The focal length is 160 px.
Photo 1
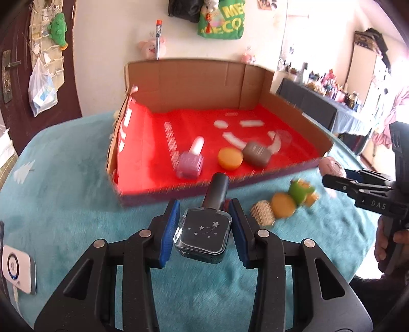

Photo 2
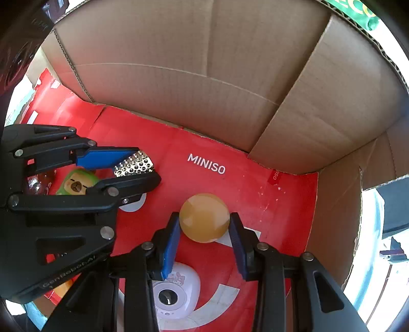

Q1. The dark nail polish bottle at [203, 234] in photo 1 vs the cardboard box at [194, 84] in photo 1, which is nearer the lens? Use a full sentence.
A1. Looking at the dark nail polish bottle at [203, 234] in photo 1 and the cardboard box at [194, 84] in photo 1, the camera sits closer to the dark nail polish bottle.

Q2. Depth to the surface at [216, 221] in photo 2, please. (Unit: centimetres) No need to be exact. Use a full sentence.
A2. From the lens, the surface at [216, 221] in photo 2 is about 10 centimeters away.

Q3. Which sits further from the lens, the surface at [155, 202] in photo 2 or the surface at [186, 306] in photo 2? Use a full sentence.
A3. Depth comparison of the surface at [186, 306] in photo 2 and the surface at [155, 202] in photo 2: the farther is the surface at [155, 202] in photo 2.

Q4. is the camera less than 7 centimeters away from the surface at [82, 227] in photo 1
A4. no

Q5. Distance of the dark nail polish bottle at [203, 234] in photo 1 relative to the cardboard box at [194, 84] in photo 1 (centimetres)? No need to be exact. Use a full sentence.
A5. The estimated distance from the dark nail polish bottle at [203, 234] in photo 1 to the cardboard box at [194, 84] in photo 1 is 34 centimeters.

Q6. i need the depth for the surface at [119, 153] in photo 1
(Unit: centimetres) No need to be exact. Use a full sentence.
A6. The image puts the surface at [119, 153] in photo 1 at a depth of 19 centimeters.

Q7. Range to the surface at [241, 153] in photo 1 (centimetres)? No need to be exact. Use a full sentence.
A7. The surface at [241, 153] in photo 1 lies at roughly 25 centimeters from the camera.

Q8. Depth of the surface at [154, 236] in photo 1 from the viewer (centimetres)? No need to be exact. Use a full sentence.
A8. The surface at [154, 236] in photo 1 appears at a camera distance of 8 centimeters.

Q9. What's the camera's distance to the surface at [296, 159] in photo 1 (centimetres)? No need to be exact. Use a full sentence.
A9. Looking through the camera, the surface at [296, 159] in photo 1 is about 27 centimeters away.

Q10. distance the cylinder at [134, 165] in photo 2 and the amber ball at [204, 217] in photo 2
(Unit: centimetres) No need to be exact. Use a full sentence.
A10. Taking depth into account, the cylinder at [134, 165] in photo 2 and the amber ball at [204, 217] in photo 2 are 7 centimeters apart.

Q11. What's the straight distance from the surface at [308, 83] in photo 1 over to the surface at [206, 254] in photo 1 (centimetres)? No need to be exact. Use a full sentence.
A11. The surface at [308, 83] in photo 1 and the surface at [206, 254] in photo 1 sit about 161 centimeters from each other.

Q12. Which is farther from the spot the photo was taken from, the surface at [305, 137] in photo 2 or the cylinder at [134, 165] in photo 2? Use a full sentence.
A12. Ranking the surface at [305, 137] in photo 2 and the cylinder at [134, 165] in photo 2 by depth, the farther comes out as the cylinder at [134, 165] in photo 2.

